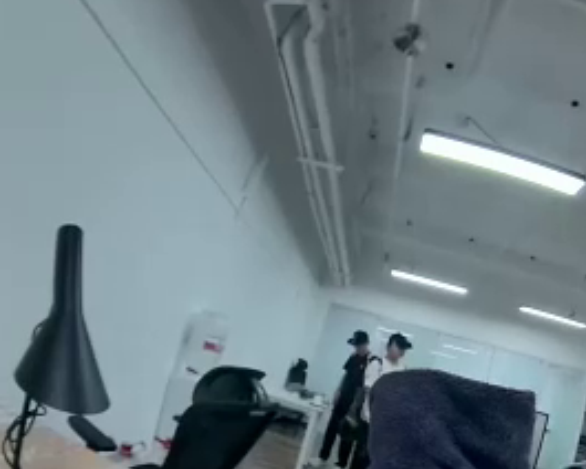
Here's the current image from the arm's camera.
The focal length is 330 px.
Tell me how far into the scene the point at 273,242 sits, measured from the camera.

roughly 346.4 centimeters

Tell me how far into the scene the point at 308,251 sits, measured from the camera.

roughly 465.6 centimeters

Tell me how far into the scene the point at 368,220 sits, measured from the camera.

roughly 478.4 centimeters

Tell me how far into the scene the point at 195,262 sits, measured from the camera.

roughly 228.7 centimeters

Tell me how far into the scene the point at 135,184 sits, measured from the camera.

roughly 170.3 centimeters

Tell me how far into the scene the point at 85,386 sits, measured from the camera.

roughly 40.8 centimeters

